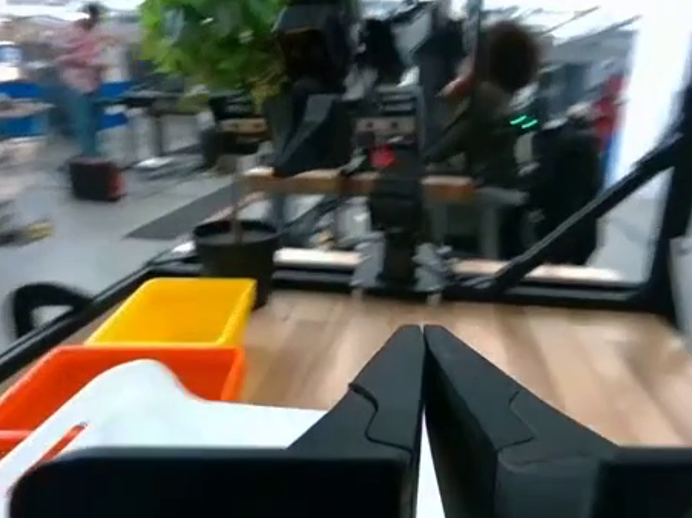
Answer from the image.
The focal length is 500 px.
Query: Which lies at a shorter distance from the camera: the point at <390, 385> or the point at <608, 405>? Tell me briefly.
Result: The point at <390, 385>, I think.
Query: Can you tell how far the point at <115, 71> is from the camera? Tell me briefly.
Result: 4498 millimetres, roughly.
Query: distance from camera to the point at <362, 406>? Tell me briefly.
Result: 68 millimetres or so.
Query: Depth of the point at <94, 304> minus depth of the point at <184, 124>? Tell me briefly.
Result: -4612 millimetres, approximately.
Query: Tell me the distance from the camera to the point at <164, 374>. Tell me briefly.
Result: Depth: 305 millimetres.
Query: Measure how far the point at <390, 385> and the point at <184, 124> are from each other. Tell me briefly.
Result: About 5591 millimetres, straight-line.
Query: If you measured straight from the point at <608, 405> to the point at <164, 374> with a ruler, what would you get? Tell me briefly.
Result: 399 millimetres
